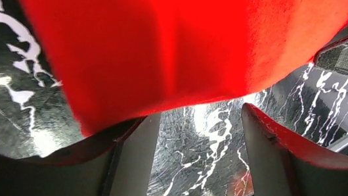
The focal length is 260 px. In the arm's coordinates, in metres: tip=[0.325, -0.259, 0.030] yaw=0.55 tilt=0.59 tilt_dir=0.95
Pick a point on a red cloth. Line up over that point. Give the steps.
Red cloth: at (189, 1)
Where the gripper would land: (196, 106)
Gap right in the image ≈ -0.002 m
Gap up in the image ≈ 0.063 m
Image right, in the arm's axes = (cos(yaw), sin(yaw)) = (cos(0.55), sin(0.55)) = (0.853, 0.523)
Image up, in the arm's axes = (-sin(yaw), cos(yaw)) = (-0.523, 0.853)
Move = gap right × image right + gap up × image up = -0.002 × (0.853, 0.523) + 0.063 × (-0.523, 0.853) = (-0.035, 0.053) m
New position = tip + move = (0.325, -0.259) + (-0.035, 0.053) = (0.290, -0.206) m
Distance to move = √((-0.035)² + 0.053²) = 0.064 m
Already lined up (within 0.02 m)? 0.064 ≥ 0.02, so no
